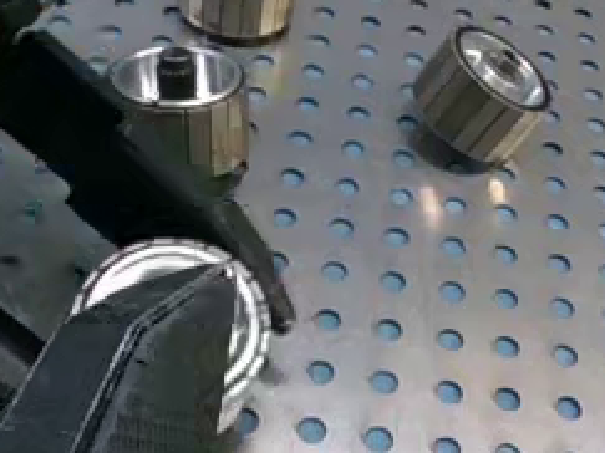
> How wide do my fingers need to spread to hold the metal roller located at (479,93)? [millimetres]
35 millimetres wide.
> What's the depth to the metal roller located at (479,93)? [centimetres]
About 27 centimetres.
